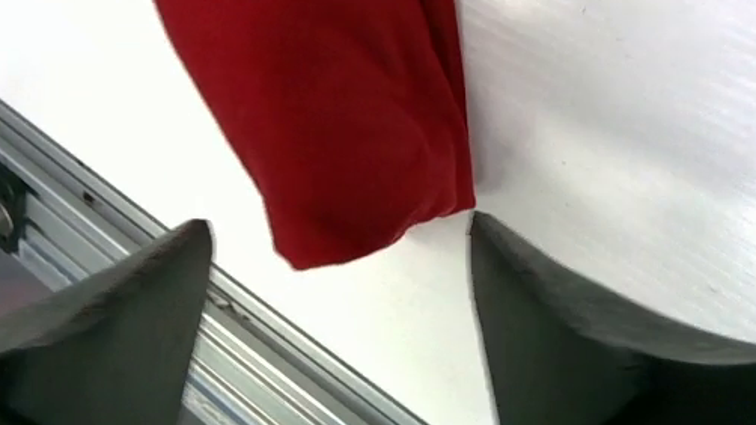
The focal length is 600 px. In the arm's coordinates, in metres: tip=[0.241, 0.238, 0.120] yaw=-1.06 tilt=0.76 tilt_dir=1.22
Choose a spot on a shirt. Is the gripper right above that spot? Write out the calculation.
Shirt: pixel (304, 42)
Where the gripper would land: (429, 166)
Gap right in the picture ~ -0.034 m
Gap up in the picture ~ 0.039 m
Picture right, in the arm's axes = (cos(yaw), sin(yaw)) = (cos(-1.06), sin(-1.06)) = (0.489, -0.872)
Picture up, in the arm's axes = (-sin(yaw), cos(yaw)) = (0.872, 0.489)
Move = gap right * picture right + gap up * picture up = -0.034 * (0.489, -0.872) + 0.039 * (0.872, 0.489) = (0.017, 0.049) m
New position = tip + move = (0.241, 0.238) + (0.017, 0.049) = (0.258, 0.287) m
Length of the move = sqrt(0.017**2 + 0.049**2) = 0.052 m
Lined up (within 0.02 m)? 0.052 >= 0.02, so no
